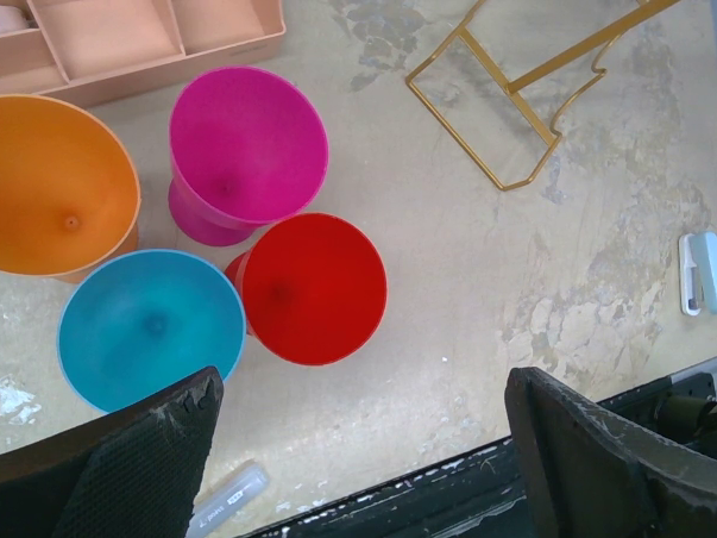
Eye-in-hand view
In the camera view, does sliding the orange cup at pixel (24, 177) away from the red cup at pixel (307, 276) mean moving it left or right?

Left

From the camera's view, to catch the red cup at pixel (307, 276) before it topples sideways into the orange cup at pixel (24, 177), put the support on its left or right side?

Left

